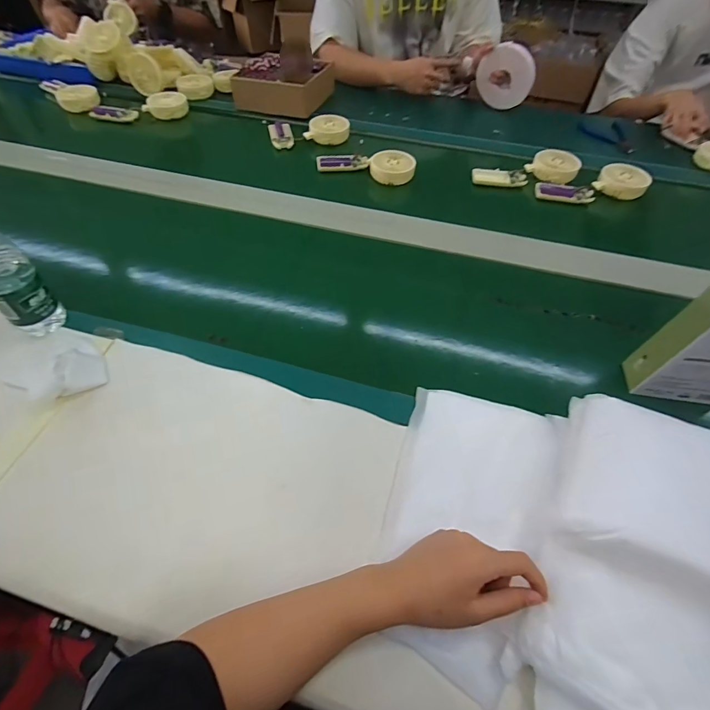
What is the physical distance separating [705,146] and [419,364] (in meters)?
0.845

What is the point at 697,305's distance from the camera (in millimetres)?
428

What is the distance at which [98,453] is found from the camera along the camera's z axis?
1.442 ft

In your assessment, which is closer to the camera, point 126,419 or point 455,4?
point 126,419

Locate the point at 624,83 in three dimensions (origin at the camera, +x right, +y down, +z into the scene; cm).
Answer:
(72.2, -72.9, 104.1)

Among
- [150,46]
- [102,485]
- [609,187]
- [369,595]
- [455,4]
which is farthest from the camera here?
[455,4]

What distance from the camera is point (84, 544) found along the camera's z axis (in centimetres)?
38.9

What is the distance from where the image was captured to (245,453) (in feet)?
1.487

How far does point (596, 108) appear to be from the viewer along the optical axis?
1.174 m

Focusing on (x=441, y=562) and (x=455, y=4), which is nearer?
(x=441, y=562)

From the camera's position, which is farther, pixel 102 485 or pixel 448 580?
pixel 102 485

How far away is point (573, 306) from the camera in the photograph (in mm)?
588

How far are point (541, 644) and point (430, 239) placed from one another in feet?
2.112

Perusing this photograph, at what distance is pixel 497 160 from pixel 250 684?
3.001 ft

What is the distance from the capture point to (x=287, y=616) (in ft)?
0.995

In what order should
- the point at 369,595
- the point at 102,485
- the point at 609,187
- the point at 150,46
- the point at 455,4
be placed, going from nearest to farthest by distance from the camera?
the point at 369,595
the point at 102,485
the point at 609,187
the point at 150,46
the point at 455,4

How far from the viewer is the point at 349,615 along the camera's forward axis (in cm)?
30.7

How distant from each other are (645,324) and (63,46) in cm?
146.1

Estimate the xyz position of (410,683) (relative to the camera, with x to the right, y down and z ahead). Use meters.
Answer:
(0.045, 0.268, 0.325)

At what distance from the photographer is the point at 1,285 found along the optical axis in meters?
0.460

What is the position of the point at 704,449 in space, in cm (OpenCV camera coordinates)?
(30.2, 8.1, 34.1)

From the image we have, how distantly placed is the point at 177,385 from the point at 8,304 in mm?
229

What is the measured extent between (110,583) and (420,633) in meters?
0.292
